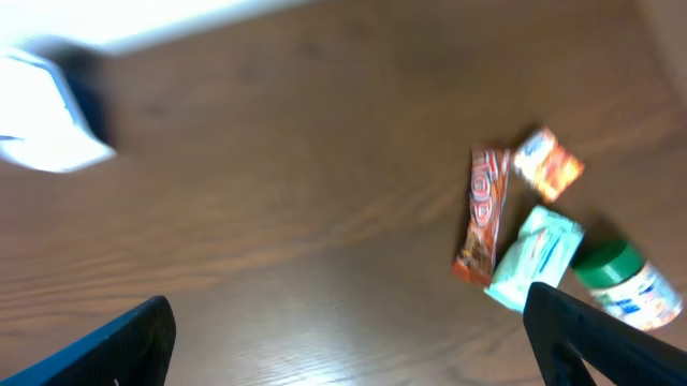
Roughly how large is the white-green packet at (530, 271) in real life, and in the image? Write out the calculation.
Physical span ~ 12.4 cm
Edge pixels: (509, 307), (563, 216)
Span in the image = sqrt((563 - 509)**2 + (307 - 216)**2) = 106 px
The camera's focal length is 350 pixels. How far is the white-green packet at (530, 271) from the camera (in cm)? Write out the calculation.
Depth = focal length * physical span / span in the image = 350 * 12.4 / 106 = 40.9 cm
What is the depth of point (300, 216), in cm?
44.9
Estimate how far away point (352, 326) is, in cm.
43.2
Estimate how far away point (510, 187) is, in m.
0.444
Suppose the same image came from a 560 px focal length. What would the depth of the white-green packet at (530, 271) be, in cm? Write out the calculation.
Depth = focal length * physical span / span in the image = 560 * 12.4 / 106 = 65.5 cm
